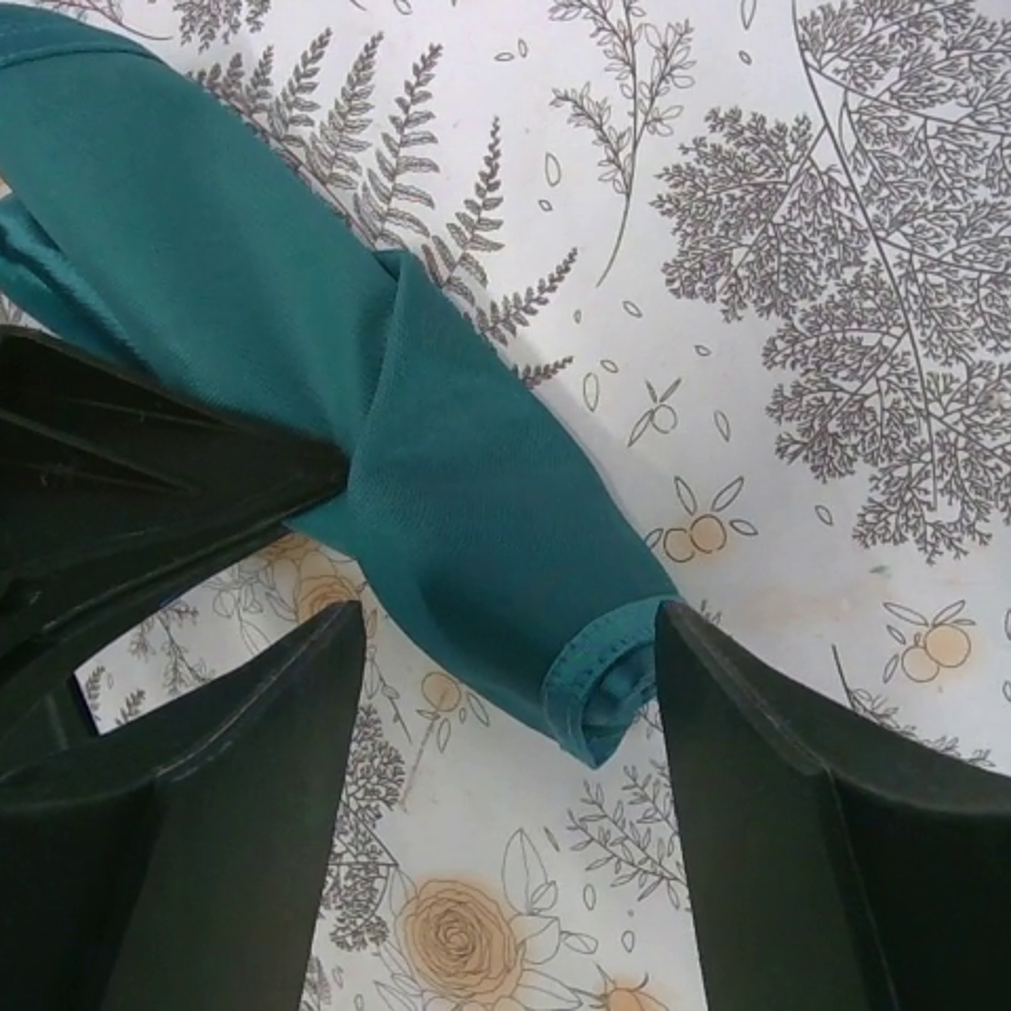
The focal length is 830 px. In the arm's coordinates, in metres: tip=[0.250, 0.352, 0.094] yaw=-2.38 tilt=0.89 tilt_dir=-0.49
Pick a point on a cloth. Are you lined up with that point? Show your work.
Cloth: at (156, 236)
Going straight down, the gripper lands at: (586, 587)
Error right in the picture ≈ -0.105 m
Error up in the picture ≈ 0.087 m
Picture right, in the arm's axes = (cos(yaw), sin(yaw)) = (cos(-2.38), sin(-2.38)) = (-0.724, -0.690)
Picture up, in the arm's axes = (-sin(yaw), cos(yaw)) = (0.690, -0.724)
Move = error right × picture right + error up × picture up = -0.105 × (-0.724, -0.690) + 0.087 × (0.690, -0.724) = (0.136, 0.009) m
Target = tip + move = (0.250, 0.352) + (0.136, 0.009) = (0.386, 0.361) m
Length of the move = √(0.136² + 0.009²) = 0.136 m
Lined up (within 0.02 m)? 0.136 ≥ 0.02, so no
